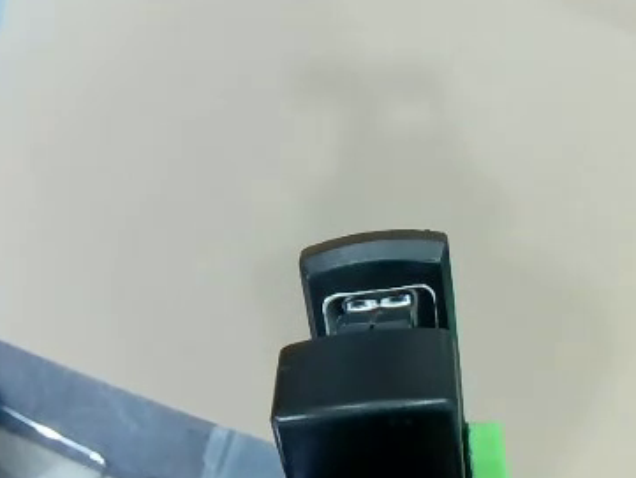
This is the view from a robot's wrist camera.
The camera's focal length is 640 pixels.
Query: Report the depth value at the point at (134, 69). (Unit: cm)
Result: It's about 39.3 cm away.
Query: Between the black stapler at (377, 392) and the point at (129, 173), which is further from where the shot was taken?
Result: The point at (129, 173) is further away.
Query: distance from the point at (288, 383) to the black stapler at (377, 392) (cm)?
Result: They're about 1.4 cm apart.
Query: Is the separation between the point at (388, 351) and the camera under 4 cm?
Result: No.
